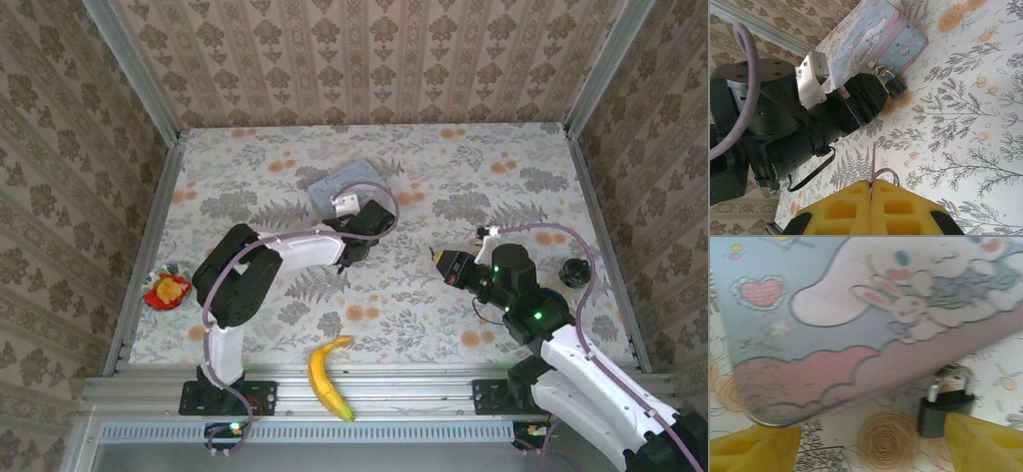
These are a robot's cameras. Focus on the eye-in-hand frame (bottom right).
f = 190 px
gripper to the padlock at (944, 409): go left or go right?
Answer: right
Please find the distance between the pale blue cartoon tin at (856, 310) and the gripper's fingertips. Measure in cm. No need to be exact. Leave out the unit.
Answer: 6
